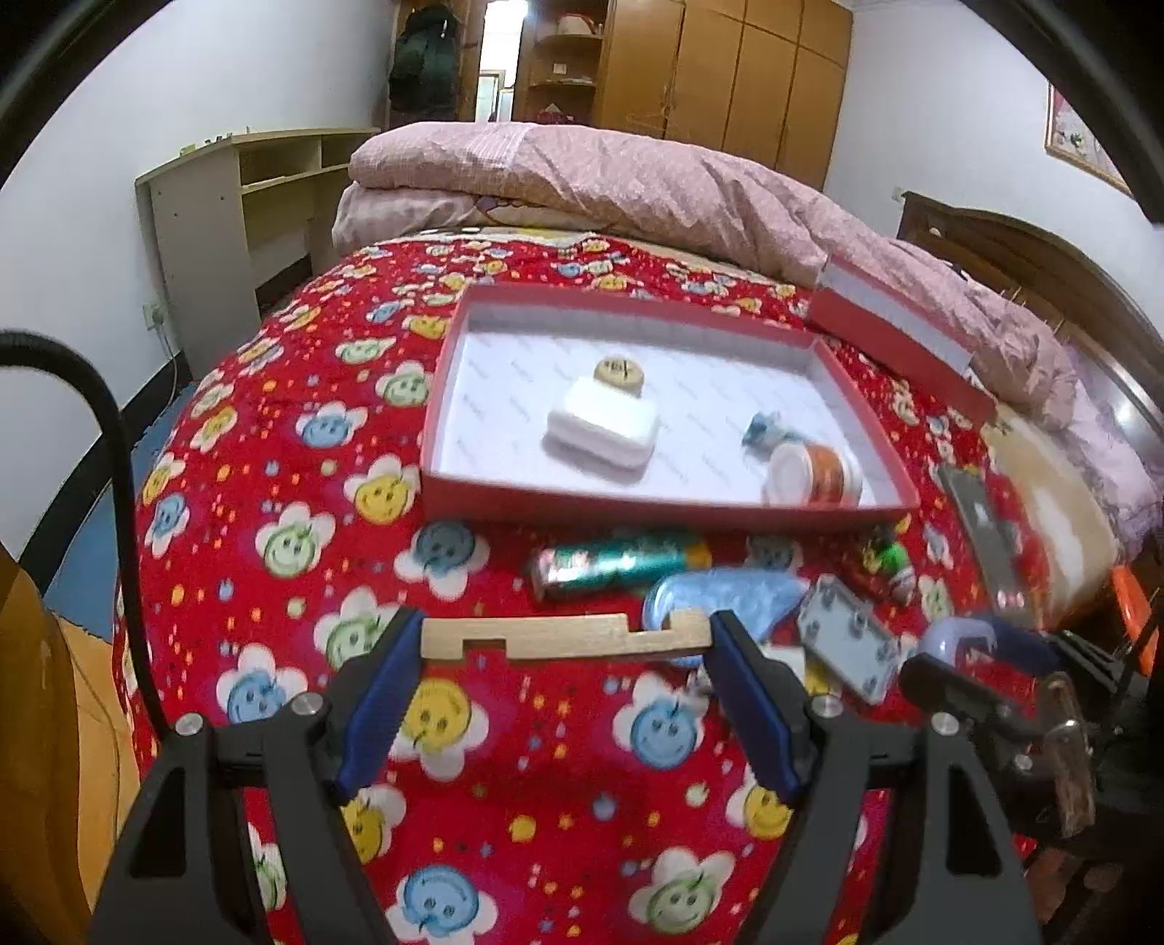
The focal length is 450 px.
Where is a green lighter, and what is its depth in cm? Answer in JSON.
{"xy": [619, 565], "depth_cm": 18.6}
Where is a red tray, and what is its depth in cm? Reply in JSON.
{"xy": [655, 502], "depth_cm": 18.2}
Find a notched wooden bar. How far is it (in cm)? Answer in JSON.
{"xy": [561, 637], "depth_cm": 11.0}
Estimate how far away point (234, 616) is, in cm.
14.9
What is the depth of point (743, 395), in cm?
28.7
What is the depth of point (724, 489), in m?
0.23
